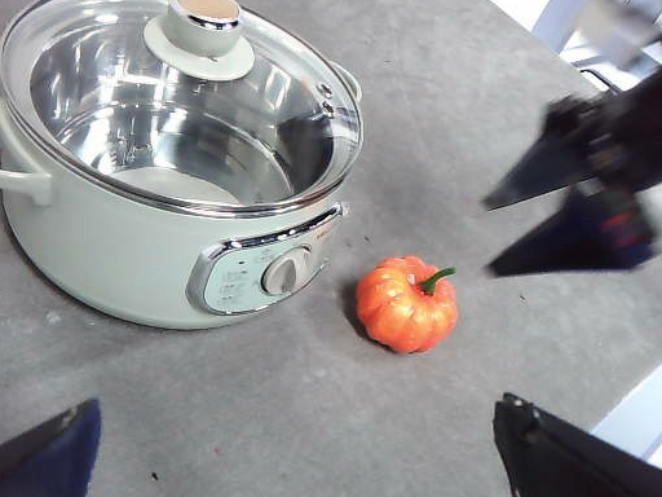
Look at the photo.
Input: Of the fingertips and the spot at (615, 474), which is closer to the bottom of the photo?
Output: The spot at (615, 474).
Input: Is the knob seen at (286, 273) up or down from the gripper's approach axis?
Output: Down.
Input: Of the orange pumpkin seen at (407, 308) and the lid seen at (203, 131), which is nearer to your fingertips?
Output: The orange pumpkin.
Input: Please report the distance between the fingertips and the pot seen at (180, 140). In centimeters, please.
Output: Approximately 41.2cm.
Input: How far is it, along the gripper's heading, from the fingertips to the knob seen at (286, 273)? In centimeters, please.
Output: Approximately 27.4cm.
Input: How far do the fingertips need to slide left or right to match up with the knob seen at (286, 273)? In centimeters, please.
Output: 1.0cm left.
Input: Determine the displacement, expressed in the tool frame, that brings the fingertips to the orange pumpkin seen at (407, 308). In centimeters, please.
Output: 8.5cm right, then 9.9cm down, then 31.5cm forward.
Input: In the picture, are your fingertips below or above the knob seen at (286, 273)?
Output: Below.
